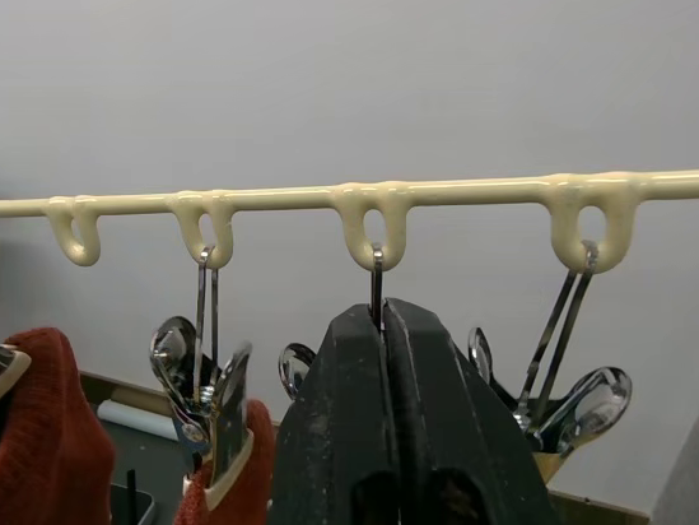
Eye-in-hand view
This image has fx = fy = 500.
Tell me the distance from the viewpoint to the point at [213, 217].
about 14.5 cm
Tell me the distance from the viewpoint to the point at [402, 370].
about 7.6 cm
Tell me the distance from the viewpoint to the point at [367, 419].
about 6.5 cm
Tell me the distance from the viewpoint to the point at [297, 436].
about 6.5 cm
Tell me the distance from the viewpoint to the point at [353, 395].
about 6.8 cm
